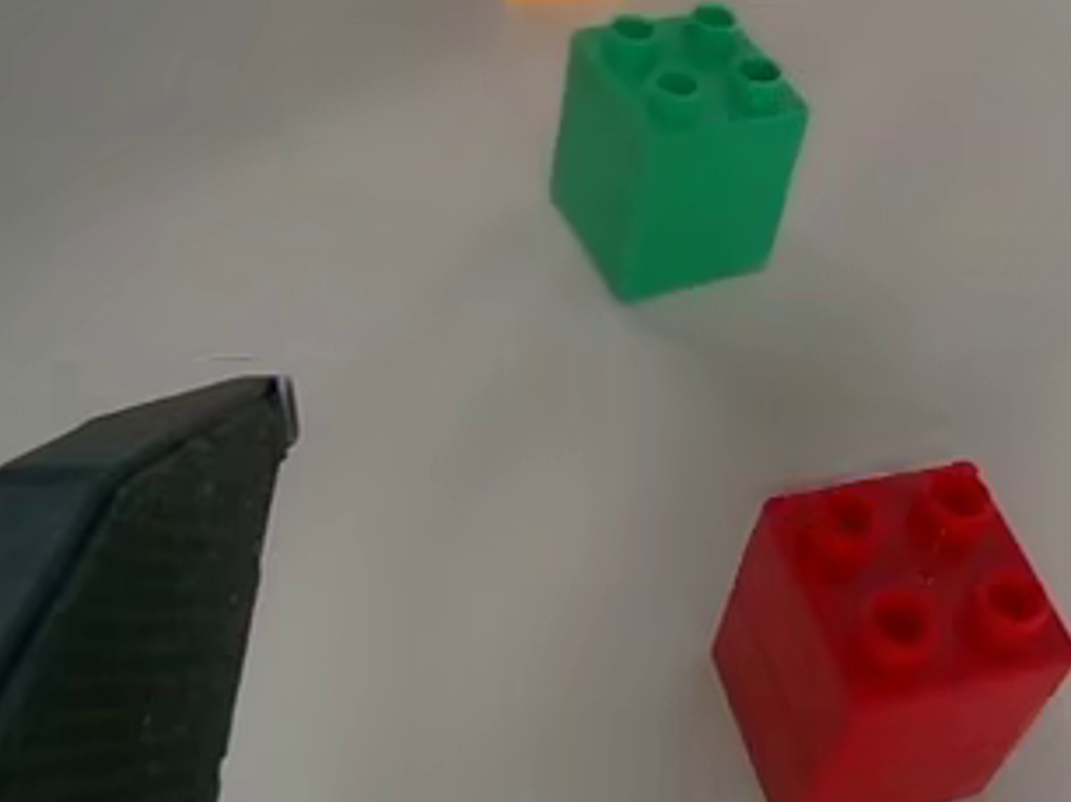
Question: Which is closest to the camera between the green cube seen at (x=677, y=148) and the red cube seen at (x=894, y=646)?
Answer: the red cube

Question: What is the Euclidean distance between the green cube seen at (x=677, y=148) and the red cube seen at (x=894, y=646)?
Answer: about 9.5 cm

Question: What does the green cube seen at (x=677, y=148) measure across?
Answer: about 4.4 cm

